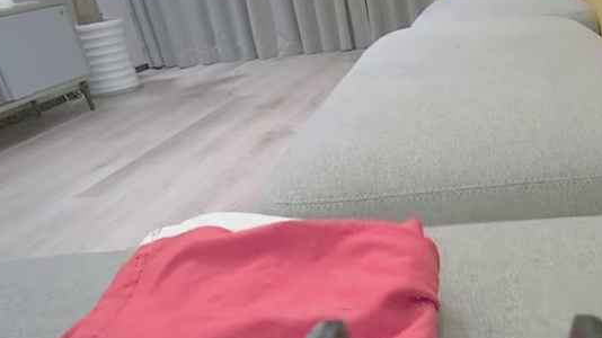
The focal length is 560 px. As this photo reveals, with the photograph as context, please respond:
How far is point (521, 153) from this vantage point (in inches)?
21.46

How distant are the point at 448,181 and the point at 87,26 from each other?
9.943 feet

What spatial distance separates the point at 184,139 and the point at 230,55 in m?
1.754

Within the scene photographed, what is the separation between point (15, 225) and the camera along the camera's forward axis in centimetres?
173.9

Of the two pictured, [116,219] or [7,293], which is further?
[116,219]

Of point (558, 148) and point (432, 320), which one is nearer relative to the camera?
point (432, 320)

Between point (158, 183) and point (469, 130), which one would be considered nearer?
point (469, 130)

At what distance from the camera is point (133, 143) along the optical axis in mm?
2355

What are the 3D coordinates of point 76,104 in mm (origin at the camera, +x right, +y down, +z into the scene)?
(-1117, -300, 3376)

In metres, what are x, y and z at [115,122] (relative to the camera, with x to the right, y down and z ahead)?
(-0.775, -0.178, 2.796)

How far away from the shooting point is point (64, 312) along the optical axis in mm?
357

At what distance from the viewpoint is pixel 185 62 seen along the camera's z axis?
406.1 cm

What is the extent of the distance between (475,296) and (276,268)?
0.328ft

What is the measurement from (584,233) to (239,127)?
2062 mm

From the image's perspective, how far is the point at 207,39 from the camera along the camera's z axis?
156.02 inches

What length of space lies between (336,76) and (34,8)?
1283 millimetres

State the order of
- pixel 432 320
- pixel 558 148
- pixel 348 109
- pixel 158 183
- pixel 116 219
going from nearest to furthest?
pixel 432 320, pixel 558 148, pixel 348 109, pixel 116 219, pixel 158 183

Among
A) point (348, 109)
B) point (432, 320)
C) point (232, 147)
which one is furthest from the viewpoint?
point (232, 147)

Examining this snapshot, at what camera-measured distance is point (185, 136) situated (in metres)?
2.329

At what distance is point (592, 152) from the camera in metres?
0.520

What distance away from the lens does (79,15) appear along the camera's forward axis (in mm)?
3377

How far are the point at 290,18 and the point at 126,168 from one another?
199.4 cm

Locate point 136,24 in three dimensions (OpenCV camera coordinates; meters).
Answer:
(-0.961, -0.855, 4.059)
